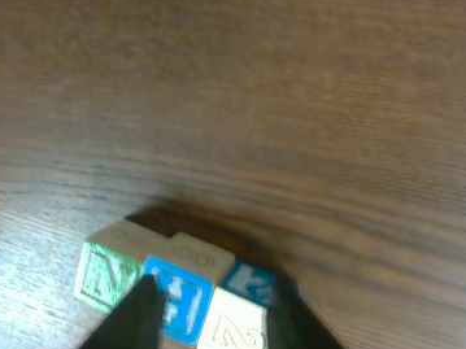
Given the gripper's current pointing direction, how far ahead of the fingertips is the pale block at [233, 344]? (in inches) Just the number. 1.7
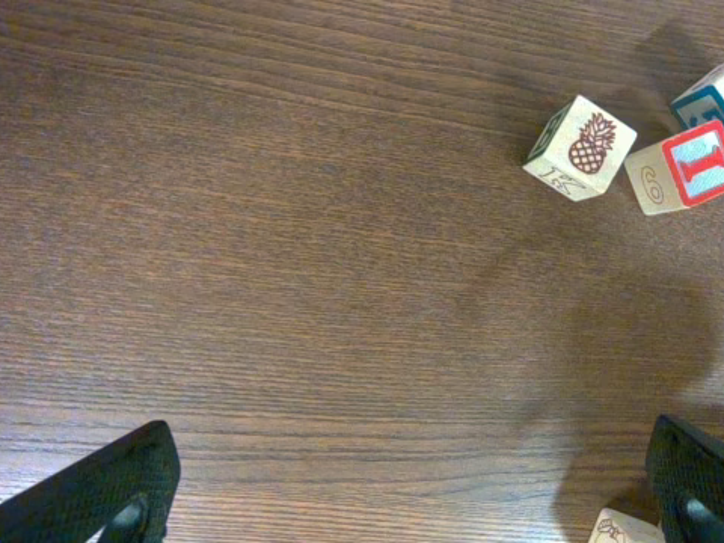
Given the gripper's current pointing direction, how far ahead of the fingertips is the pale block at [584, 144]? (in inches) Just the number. 5.2
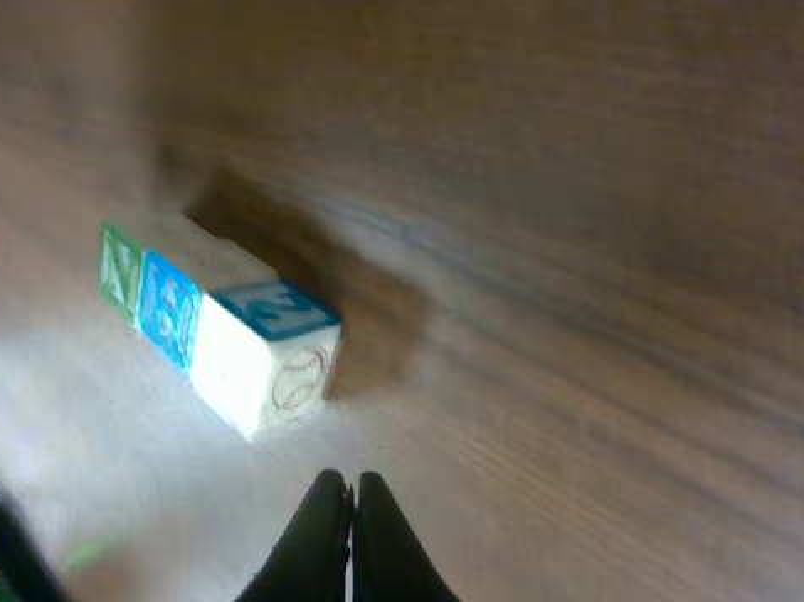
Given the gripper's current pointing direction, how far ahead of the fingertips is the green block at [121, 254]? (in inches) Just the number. 3.9
